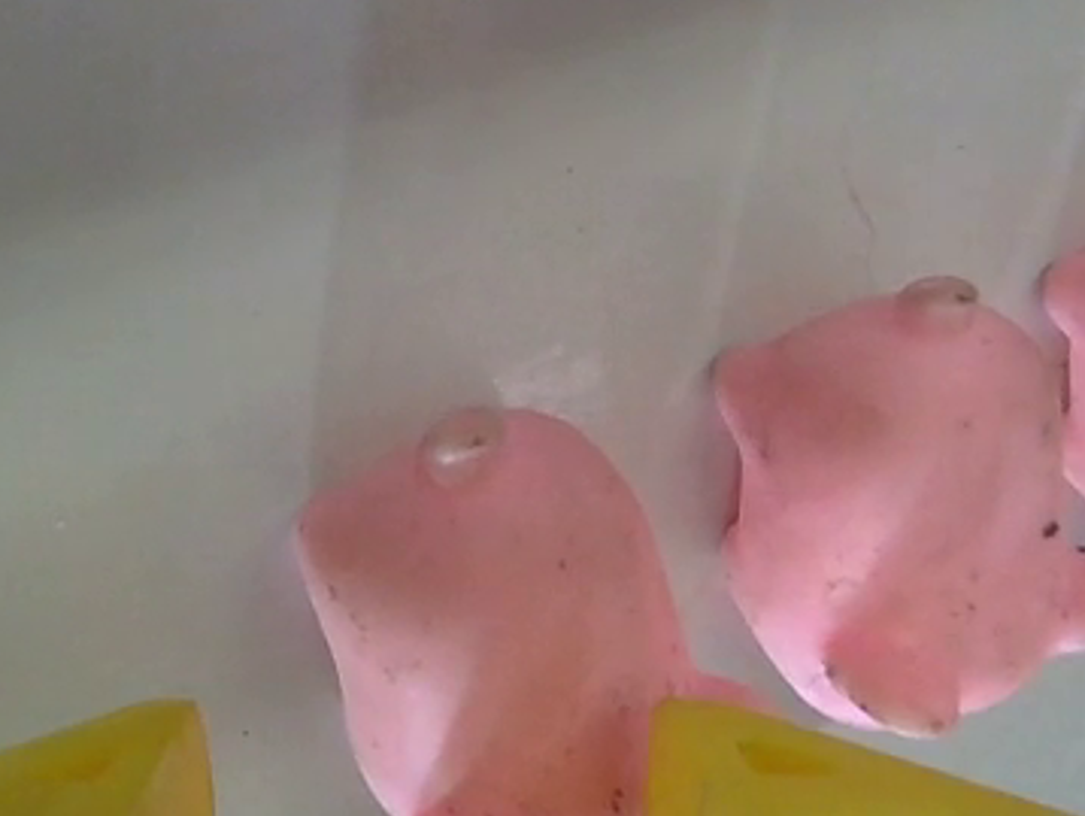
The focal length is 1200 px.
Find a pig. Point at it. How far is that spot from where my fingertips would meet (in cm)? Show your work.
Where the fingertips would meet: at (427, 760), depth: about 9.4 cm
Pig: at (907, 574), depth: about 10.5 cm
Ahead = object depth - fingertip depth = 10.5 - 9.4 = 1.1 cm
Right of the fingertips: about 4.3 cm
Down from the fingertips: about -1.2 cm
Straight-line distance = sqrt(ahead^2 + right^2 + down^2) = sqrt(1.1^2 + 4.3^2 + (-1.2)^2) = 4.6 cm
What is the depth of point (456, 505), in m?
0.100
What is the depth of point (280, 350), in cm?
10.4
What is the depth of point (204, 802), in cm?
9.2
